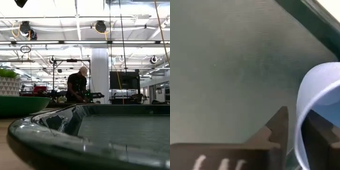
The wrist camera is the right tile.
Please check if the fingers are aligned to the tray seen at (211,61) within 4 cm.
no
